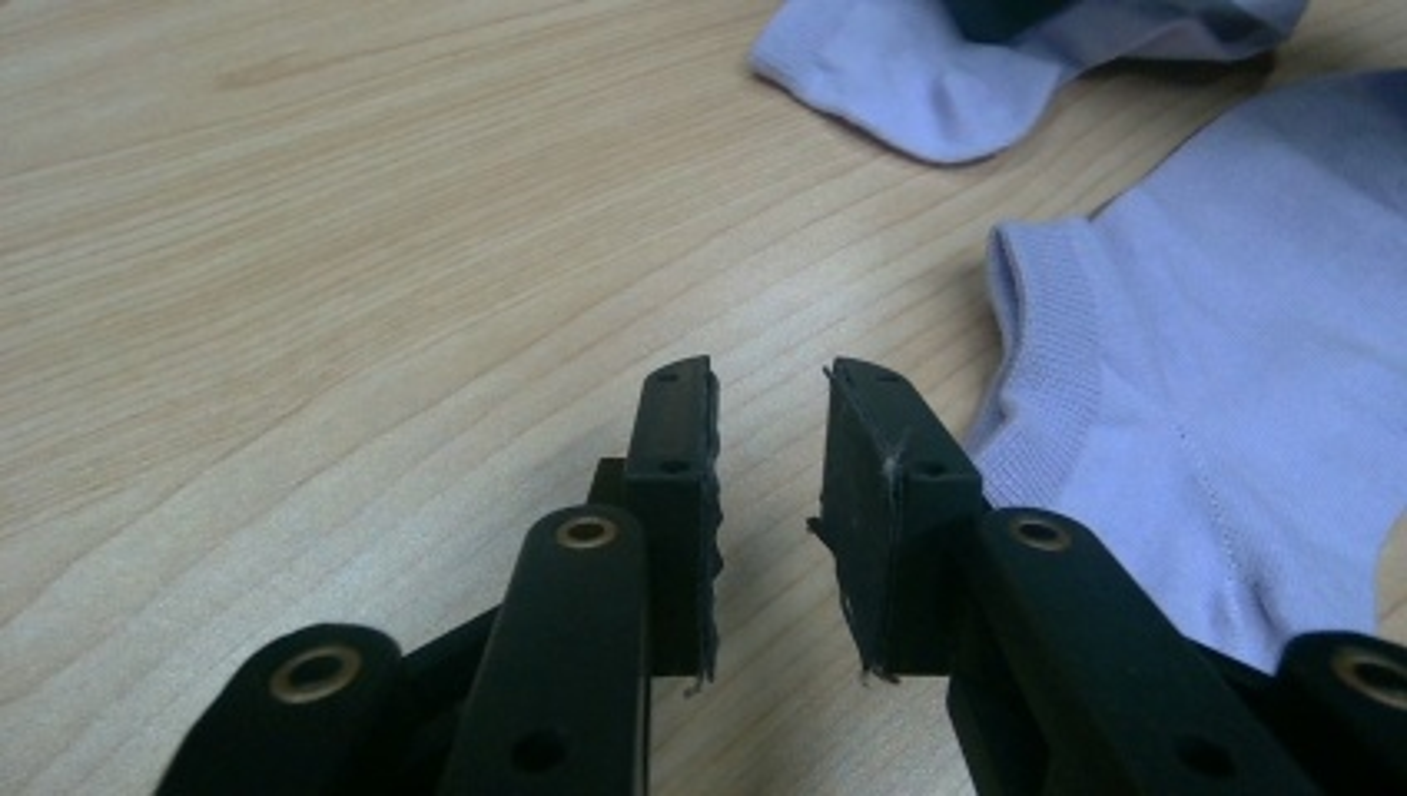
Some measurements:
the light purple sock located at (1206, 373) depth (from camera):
0.145m
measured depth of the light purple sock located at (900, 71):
0.182m
